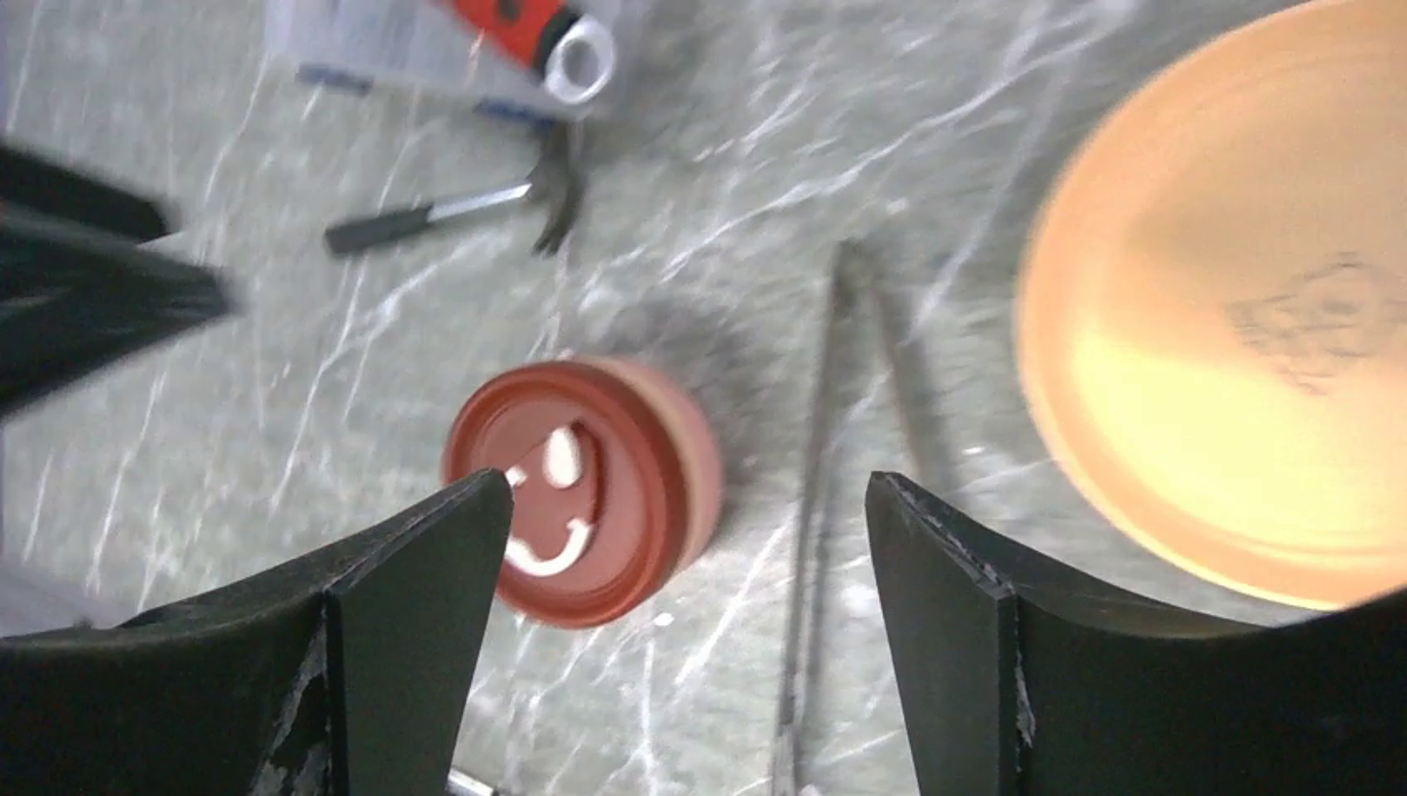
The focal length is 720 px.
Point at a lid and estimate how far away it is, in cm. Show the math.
Position in the image: (559, 427)
Edge pixels: (517, 371), (628, 610)
Span in the image = sqrt((628 - 517)**2 + (610 - 371)**2) = 264 px
Physical span ~ 10.7 cm
Depth = focal length * physical span / span in the image = 720 * 10.7 / 264 = 29.2 cm
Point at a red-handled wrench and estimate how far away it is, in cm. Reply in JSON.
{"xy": [559, 42], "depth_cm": 29.4}
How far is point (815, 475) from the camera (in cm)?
32.7
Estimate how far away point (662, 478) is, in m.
0.282
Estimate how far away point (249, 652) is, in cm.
6.8
